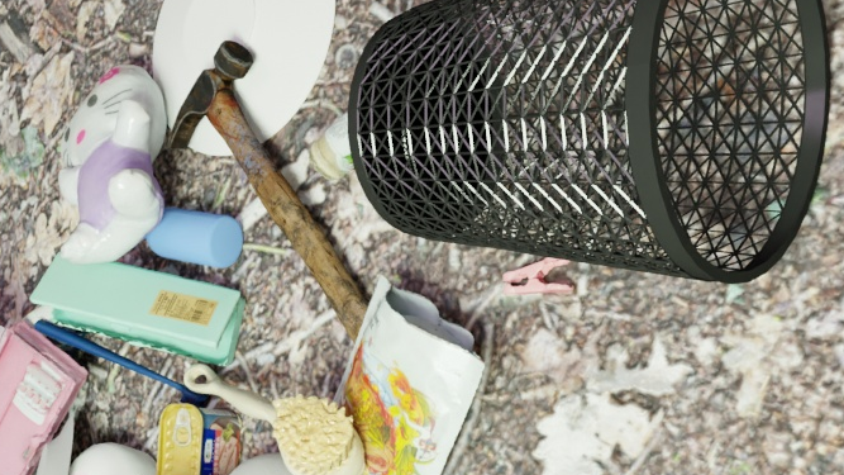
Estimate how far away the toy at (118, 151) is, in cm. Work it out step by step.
Edges: (115, 66), (111, 261)
True size across the line of sight ≈ 18.4 cm
Size in pixels = √((115 - 111)² + (261 - 66)²) = 195 px
Focal length ≈ 1160 px
Depth = focal length × true size / size in pixels = 1160 × 18.4 / 195 = 109.5 cm
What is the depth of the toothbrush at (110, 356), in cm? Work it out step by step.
Edges: (34, 322), (207, 402)
True size across the line of sight ≈ 18.2 cm
Size in pixels = √((207 - 34)² + (402 - 322)²) = 191 px
Depth = focal length × true size / size in pixels = 1160 × 18.2 / 191 = 110.5 cm
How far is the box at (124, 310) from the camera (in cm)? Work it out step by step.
Edges: (36, 283), (239, 333)
True size across the line of sight ≈ 19.0 cm
Size in pixels = √((239 - 36)² + (333 - 283)²) = 209 px
Depth = focal length × true size / size in pixels = 1160 × 19.0 / 209 = 105.5 cm
